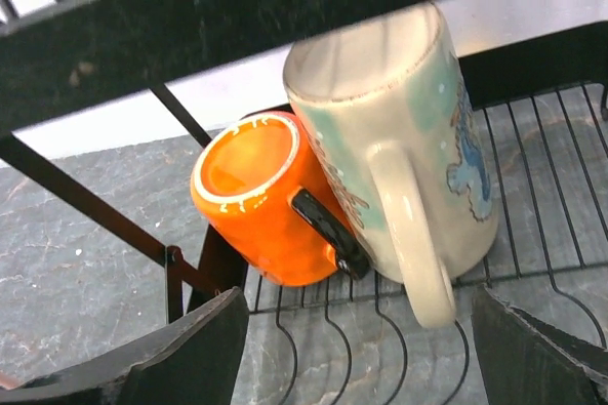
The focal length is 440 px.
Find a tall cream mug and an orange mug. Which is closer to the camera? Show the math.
Tall cream mug: pixel (372, 74), depth ≈ 17.7 cm
Orange mug: pixel (264, 197), depth ≈ 24.2 cm
Depths: 17.7 < 24.2
Closer: tall cream mug
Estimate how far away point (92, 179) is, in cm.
51.9
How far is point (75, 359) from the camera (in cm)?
37.9
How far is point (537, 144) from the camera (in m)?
0.316
